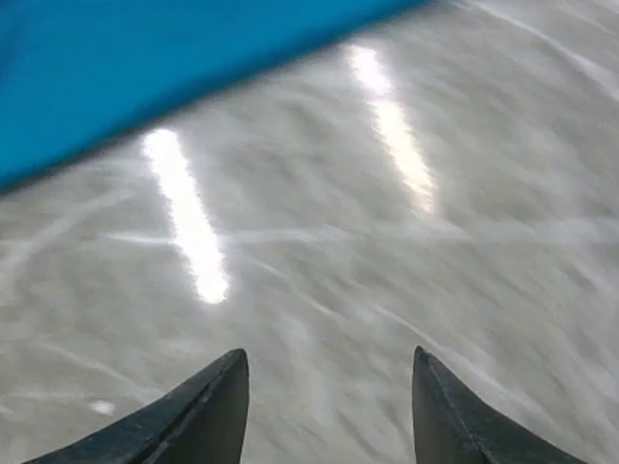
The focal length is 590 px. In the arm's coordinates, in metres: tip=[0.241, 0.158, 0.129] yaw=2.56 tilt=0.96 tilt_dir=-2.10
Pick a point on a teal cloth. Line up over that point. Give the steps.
Teal cloth: pixel (54, 41)
Where the gripper would land: (360, 356)
Error right in the image ≈ -0.154 m
Error up in the image ≈ 0.156 m
Image right, in the arm's axes = (cos(yaw), sin(yaw)) = (cos(2.56), sin(2.56)) = (-0.836, 0.549)
Image up, in the arm's axes = (-sin(yaw), cos(yaw)) = (-0.549, -0.836)
Move = error right * image right + error up * image up = -0.154 * (-0.836, 0.549) + 0.156 * (-0.549, -0.836) = (0.043, -0.215) m
New position = tip + move = (0.241, 0.158) + (0.043, -0.215) = (0.284, -0.057) m
Length of the move = sqrt(0.043^2 + (-0.215)^2) = 0.219 m
Lined up before the move (within 0.02 m)? 0.219 >= 0.02, so no
